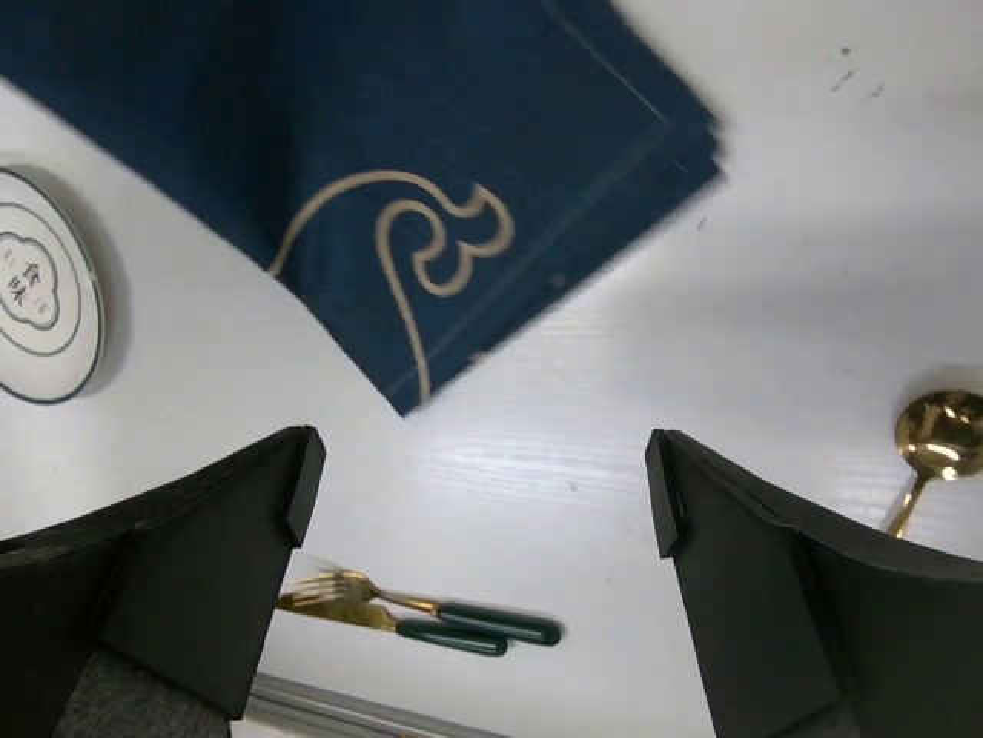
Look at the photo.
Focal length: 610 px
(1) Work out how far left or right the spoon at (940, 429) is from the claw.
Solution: right: 0.202 meters
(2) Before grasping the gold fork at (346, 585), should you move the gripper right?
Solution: no
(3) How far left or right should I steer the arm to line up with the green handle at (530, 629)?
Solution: right: 0.021 meters
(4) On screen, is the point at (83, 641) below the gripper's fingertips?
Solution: yes
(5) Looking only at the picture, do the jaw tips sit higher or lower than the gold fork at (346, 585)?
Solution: higher
